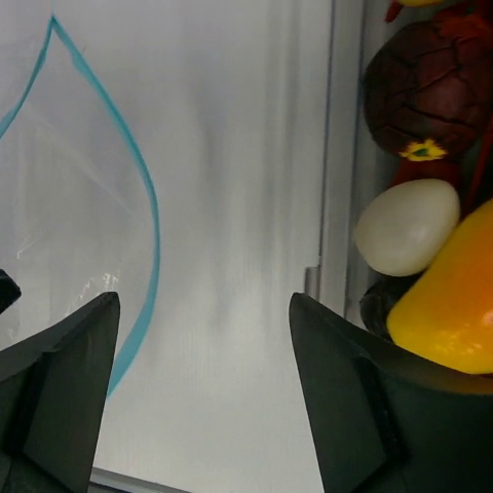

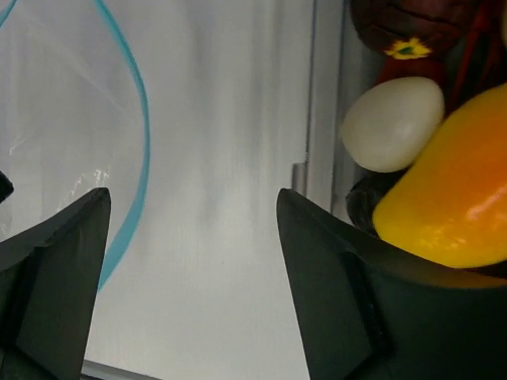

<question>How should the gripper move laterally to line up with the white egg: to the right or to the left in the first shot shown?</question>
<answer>Right</answer>
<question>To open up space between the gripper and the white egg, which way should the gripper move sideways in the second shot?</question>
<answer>Left</answer>
